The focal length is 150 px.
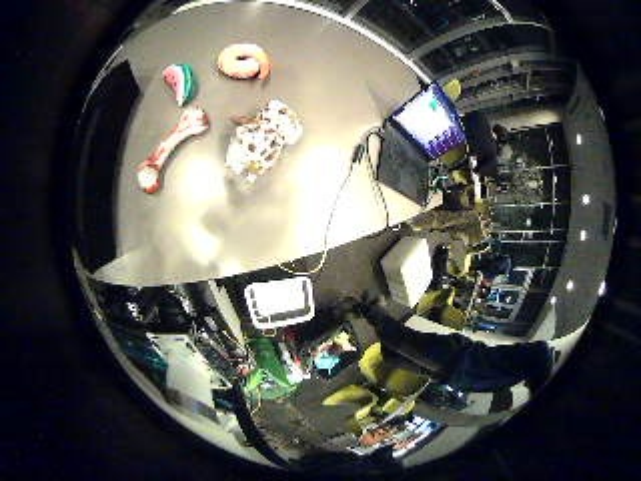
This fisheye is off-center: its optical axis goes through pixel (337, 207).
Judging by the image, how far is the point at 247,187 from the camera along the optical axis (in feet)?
0.891

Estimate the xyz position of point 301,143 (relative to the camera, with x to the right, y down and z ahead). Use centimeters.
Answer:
(-9.1, -13.6, 34.1)

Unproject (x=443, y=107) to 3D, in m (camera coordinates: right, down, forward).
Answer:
(0.384, -0.342, 0.424)

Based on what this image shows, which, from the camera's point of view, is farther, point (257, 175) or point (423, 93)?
point (423, 93)

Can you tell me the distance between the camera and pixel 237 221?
0.257 metres

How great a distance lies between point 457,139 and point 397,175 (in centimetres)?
38.1

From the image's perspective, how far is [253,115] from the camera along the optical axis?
278 mm

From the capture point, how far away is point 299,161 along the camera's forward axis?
13.26 inches

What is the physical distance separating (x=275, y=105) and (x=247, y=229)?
0.246 metres

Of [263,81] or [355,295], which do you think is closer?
[263,81]

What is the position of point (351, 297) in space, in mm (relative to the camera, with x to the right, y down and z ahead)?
(105, 864, 1181)

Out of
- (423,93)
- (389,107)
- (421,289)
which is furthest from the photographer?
(421,289)

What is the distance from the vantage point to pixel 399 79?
24.68 inches

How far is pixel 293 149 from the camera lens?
1.082ft

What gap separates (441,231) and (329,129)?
59.26 inches

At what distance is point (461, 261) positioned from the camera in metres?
2.066

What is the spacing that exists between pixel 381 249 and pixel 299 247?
127.0 cm

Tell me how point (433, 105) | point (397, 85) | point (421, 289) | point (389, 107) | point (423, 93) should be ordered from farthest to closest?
point (421, 289) > point (397, 85) > point (389, 107) > point (433, 105) > point (423, 93)

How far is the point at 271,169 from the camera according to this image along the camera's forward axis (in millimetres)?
299

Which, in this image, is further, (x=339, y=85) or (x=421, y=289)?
(x=421, y=289)

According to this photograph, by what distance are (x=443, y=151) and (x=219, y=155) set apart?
2.775 ft

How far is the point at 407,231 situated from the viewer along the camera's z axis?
1663 millimetres

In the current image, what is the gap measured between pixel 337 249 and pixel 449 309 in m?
1.872
